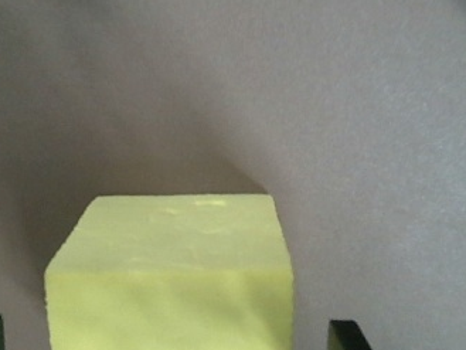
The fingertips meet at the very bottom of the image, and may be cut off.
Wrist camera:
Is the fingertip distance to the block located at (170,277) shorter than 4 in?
Yes.
